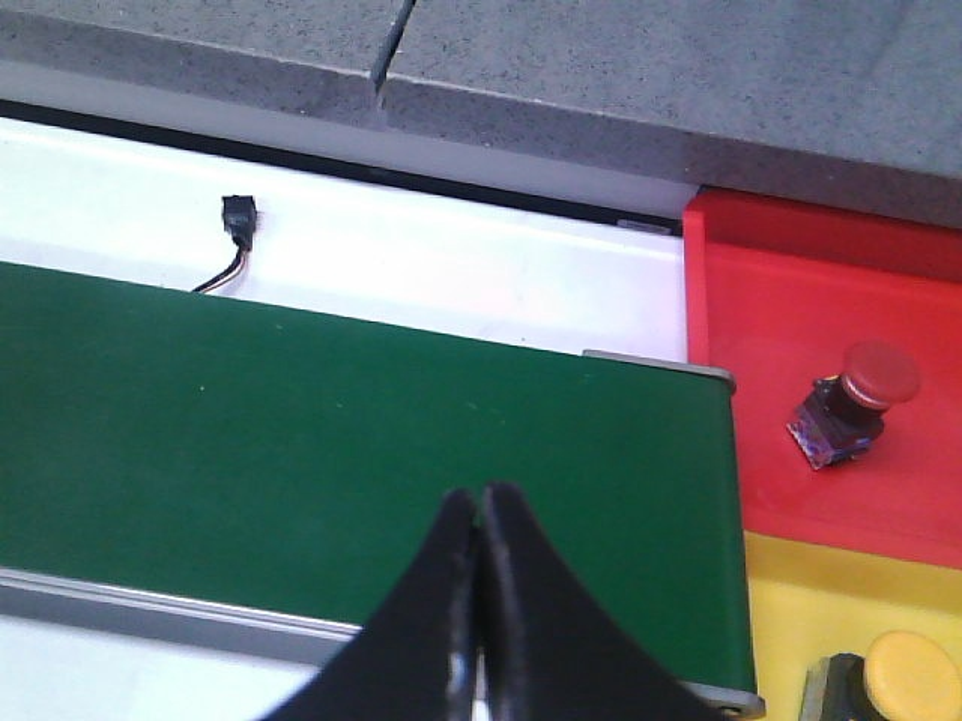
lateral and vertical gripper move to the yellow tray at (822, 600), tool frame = right by 17.2 cm and down by 18.5 cm
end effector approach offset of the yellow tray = 21.3 cm
